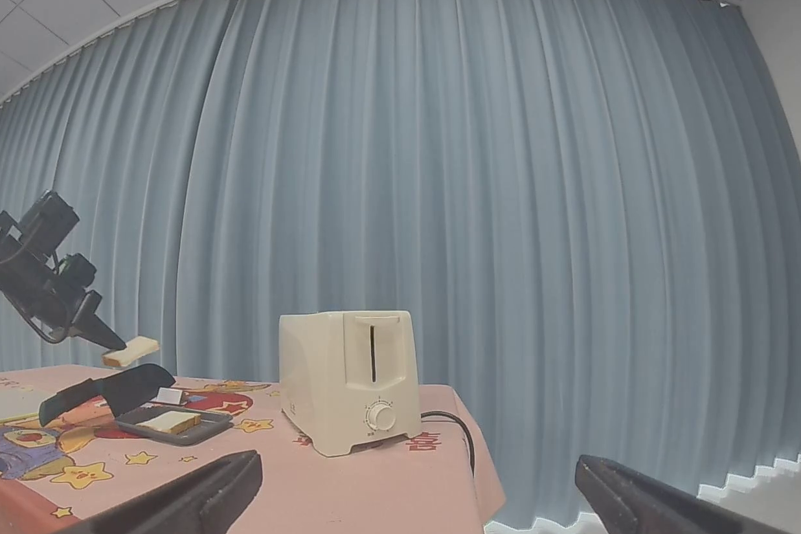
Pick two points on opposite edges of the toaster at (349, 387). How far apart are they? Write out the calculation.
Physical span ≈ 15.2 cm
Edges: (343, 311), (354, 445)
Span in the image = √((354 − 343)² + (445 − 311)²) = 134 px
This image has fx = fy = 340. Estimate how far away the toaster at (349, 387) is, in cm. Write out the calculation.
Depth = focal length × physical span ÷ span in the image = 340 × 15.2 ÷ 134 = 38.6 cm
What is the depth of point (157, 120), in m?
1.356
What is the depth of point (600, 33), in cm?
129.2
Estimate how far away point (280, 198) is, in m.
1.290
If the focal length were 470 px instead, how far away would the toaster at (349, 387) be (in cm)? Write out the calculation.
Depth = focal length × physical span ÷ span in the image = 470 × 15.2 ÷ 134 = 53.3 cm
